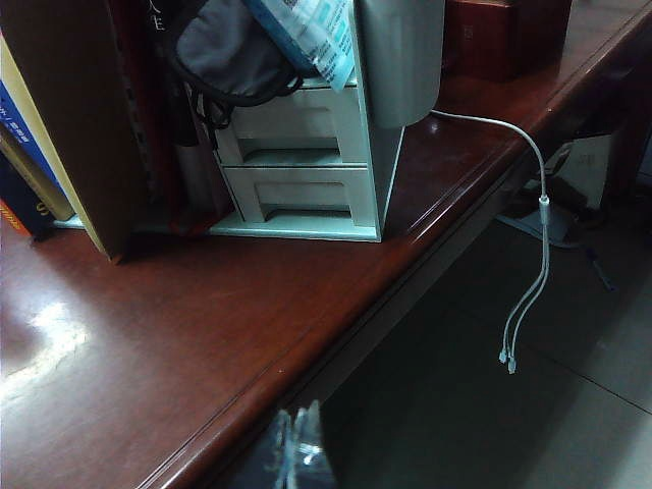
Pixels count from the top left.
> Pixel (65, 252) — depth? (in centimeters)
41.5
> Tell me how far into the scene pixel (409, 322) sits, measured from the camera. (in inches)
43.6
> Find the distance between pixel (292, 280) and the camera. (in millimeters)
342
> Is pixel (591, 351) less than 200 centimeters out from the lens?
Yep
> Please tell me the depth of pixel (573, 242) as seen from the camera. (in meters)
1.180
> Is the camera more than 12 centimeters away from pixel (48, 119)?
Yep
